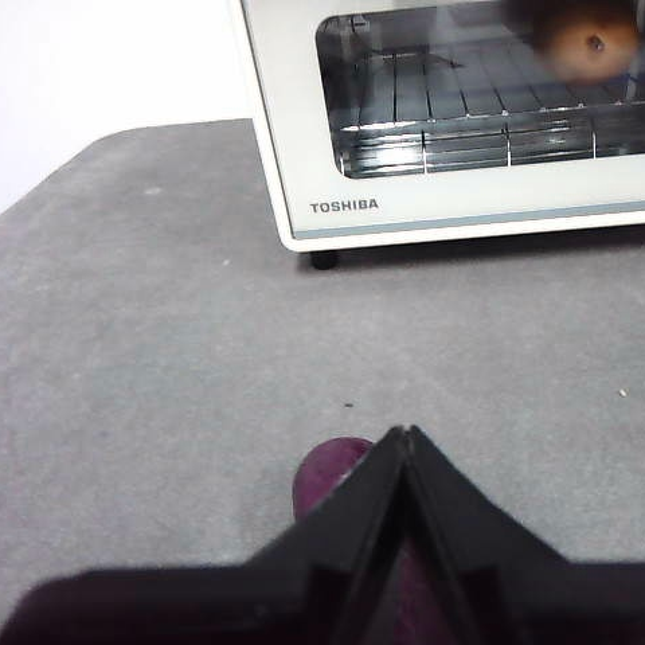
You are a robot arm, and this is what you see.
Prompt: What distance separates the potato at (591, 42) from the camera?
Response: 325 mm.

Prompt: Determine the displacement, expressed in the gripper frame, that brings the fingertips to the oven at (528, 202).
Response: Right by 75 mm, up by 10 mm and forward by 272 mm.

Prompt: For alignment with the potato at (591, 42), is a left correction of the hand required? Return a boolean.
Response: False

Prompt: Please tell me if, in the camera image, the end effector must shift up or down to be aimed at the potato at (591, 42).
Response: Up.

